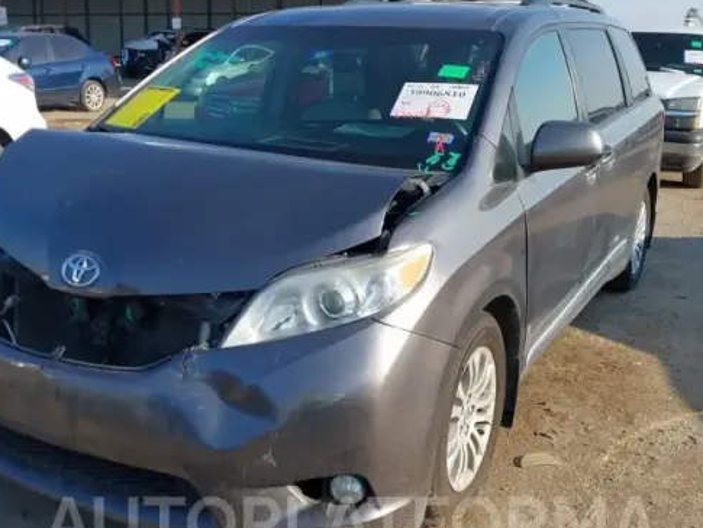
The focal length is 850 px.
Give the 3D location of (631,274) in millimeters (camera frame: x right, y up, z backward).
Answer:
(1848, -70, -5648)

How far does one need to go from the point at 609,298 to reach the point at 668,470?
225cm

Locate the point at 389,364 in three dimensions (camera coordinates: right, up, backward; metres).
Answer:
(0.10, -0.28, -2.38)

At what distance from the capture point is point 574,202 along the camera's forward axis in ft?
12.3

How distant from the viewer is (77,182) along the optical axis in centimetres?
283

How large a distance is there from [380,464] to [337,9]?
234 centimetres

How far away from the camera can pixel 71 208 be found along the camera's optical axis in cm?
270

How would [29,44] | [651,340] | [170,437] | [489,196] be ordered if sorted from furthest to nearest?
[29,44], [651,340], [489,196], [170,437]

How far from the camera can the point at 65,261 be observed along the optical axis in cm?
253

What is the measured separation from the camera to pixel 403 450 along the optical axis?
8.12 feet

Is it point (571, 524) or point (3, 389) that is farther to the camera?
point (571, 524)

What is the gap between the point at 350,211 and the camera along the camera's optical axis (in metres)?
2.55

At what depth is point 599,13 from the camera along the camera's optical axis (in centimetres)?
501

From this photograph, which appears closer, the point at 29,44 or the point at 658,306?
the point at 658,306

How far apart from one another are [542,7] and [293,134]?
145 centimetres

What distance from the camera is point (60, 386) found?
95.6 inches

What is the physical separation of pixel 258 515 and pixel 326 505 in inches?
7.6

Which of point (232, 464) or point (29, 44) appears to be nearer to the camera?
point (232, 464)

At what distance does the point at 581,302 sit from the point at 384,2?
181 centimetres

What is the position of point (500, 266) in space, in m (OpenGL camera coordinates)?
(0.51, -0.01, -2.94)

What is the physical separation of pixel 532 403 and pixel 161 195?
6.91 ft

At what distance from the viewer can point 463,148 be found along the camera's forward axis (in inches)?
120

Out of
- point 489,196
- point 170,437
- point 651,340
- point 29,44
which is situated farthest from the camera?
point 29,44
